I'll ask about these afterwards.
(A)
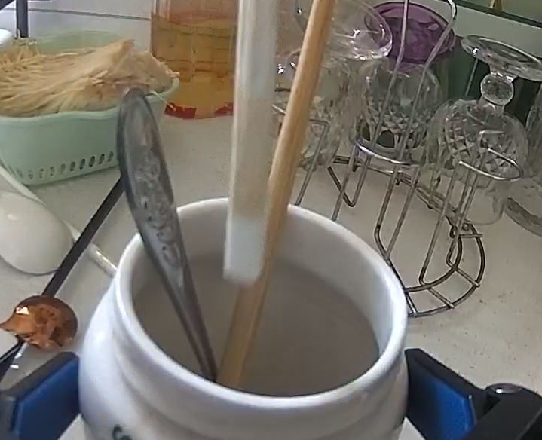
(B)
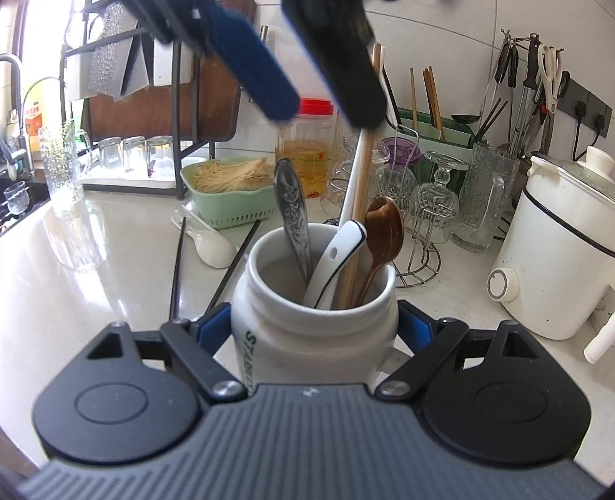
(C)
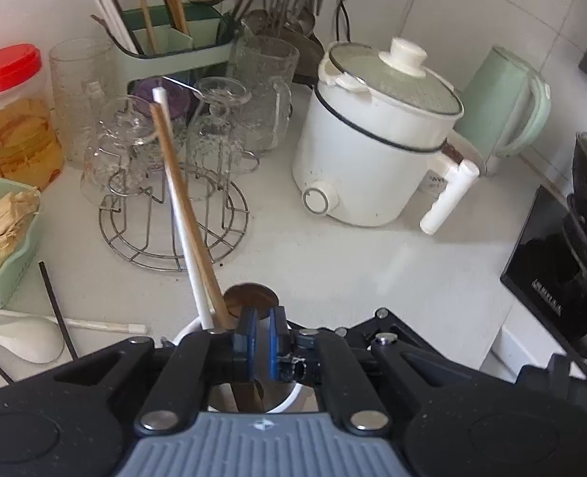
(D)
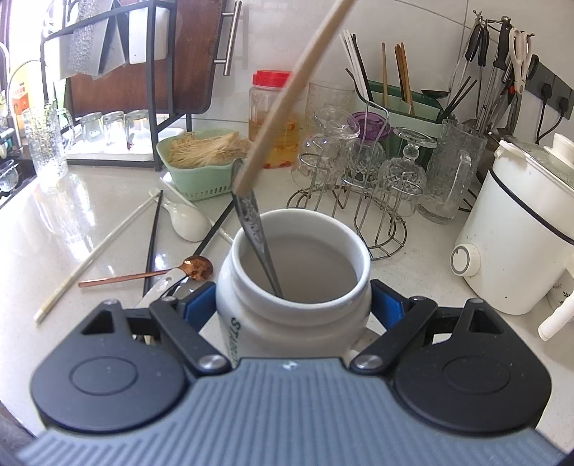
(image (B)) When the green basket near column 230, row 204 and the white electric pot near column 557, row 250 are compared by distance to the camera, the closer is the white electric pot.
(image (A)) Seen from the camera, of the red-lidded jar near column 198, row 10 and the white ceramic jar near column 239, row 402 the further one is the red-lidded jar.
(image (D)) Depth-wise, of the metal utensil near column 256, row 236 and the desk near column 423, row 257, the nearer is the metal utensil.
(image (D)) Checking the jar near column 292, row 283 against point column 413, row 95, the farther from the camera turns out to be point column 413, row 95.
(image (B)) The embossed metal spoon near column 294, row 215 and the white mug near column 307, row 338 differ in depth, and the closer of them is the white mug.
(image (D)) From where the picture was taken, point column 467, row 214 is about 41.4 cm away.
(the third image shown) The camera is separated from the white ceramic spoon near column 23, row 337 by 23.4 cm.
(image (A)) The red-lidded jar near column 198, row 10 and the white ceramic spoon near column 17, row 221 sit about 22.6 cm from each other.
